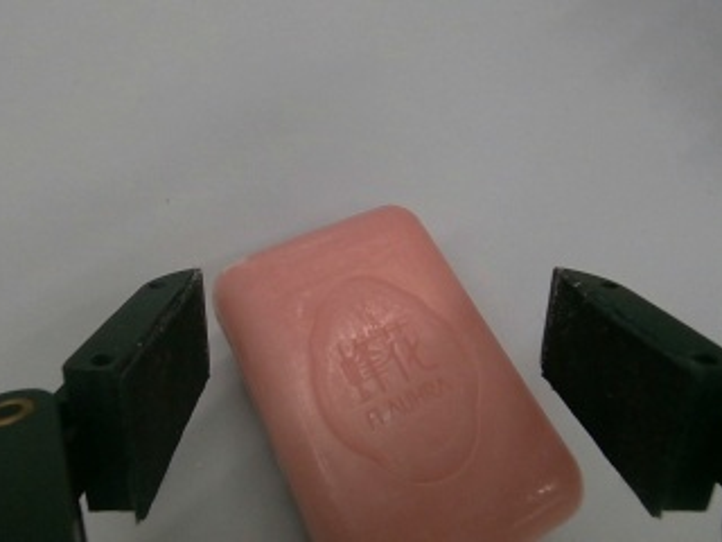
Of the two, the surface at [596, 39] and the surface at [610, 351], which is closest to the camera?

surface at [610, 351]

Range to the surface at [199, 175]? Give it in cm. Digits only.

15

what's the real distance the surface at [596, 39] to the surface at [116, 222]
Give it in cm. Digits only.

19

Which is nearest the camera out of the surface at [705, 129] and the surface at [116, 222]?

surface at [116, 222]

